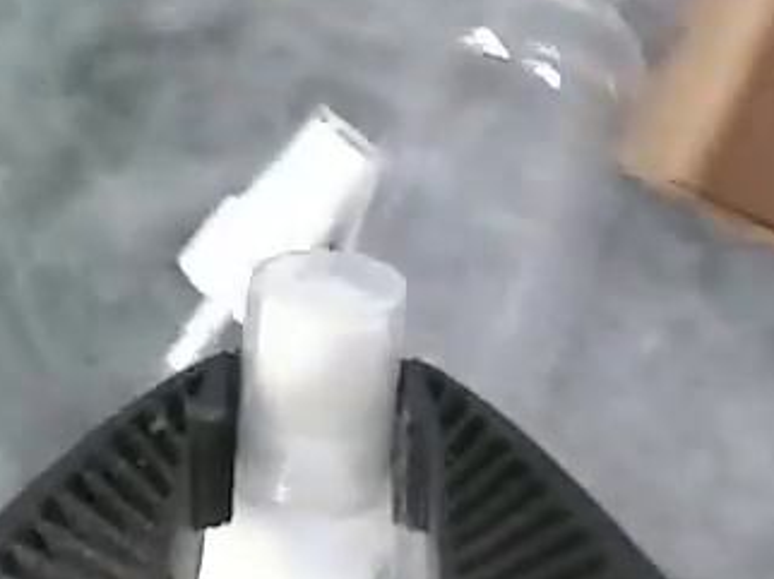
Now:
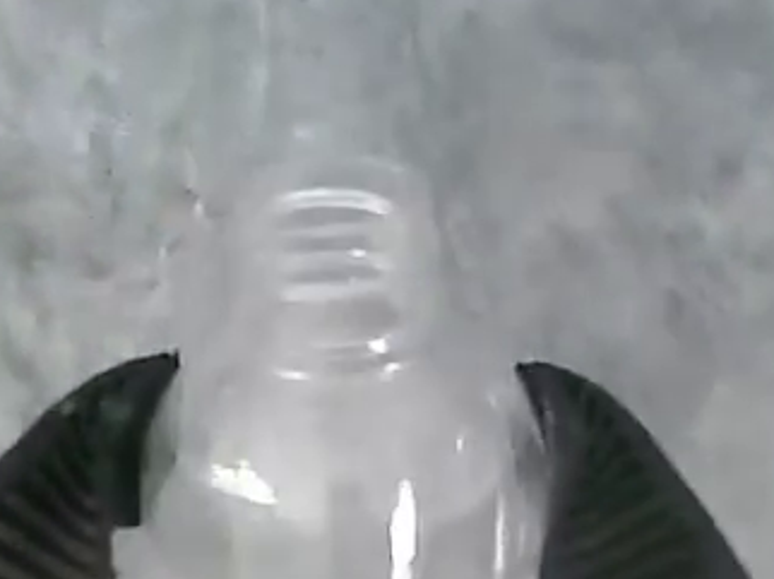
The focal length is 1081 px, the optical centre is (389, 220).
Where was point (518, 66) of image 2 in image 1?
out of view
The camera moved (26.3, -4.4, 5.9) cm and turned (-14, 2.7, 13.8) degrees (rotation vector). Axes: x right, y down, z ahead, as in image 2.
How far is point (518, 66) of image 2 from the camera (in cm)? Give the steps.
Match in image 1: out of view, so can't triangulate
Estimated depth ≈ 15.0 cm
